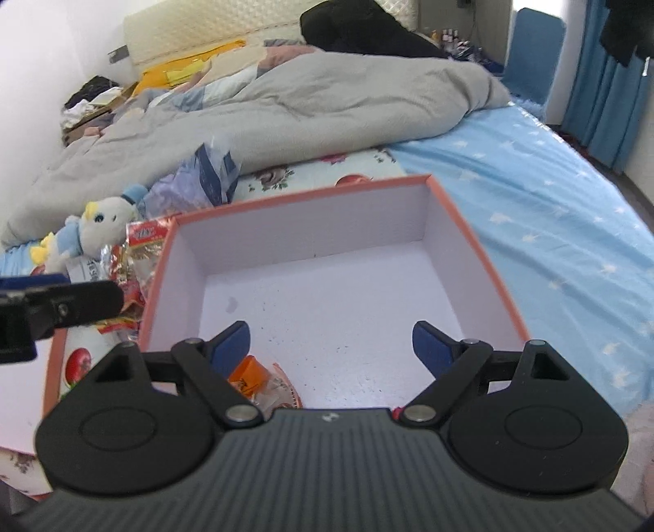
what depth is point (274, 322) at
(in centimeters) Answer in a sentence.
The camera is separated from point (274, 322) by 38 centimeters.

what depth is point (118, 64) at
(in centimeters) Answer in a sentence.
The camera is separated from point (118, 64) by 136 centimeters.

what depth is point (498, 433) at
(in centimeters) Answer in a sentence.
The camera is separated from point (498, 433) by 5 centimeters.

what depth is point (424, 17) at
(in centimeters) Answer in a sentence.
The camera is separated from point (424, 17) by 144 centimeters.

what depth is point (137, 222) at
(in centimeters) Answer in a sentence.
The camera is separated from point (137, 222) by 45 centimeters.

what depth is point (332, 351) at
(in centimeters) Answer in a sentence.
The camera is separated from point (332, 351) by 34 centimeters.

